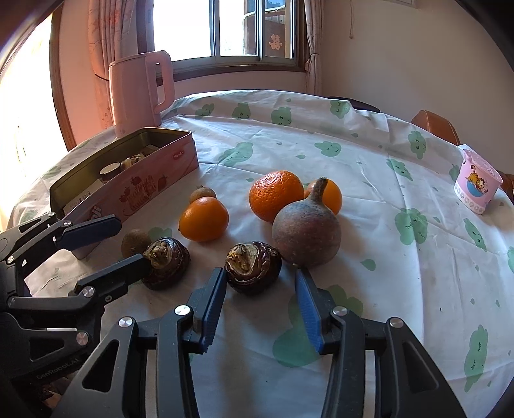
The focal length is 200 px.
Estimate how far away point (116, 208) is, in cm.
16.4
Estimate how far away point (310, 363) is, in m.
0.09
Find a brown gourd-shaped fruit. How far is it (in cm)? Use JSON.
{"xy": [306, 232], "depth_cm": 10.9}
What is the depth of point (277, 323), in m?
0.11
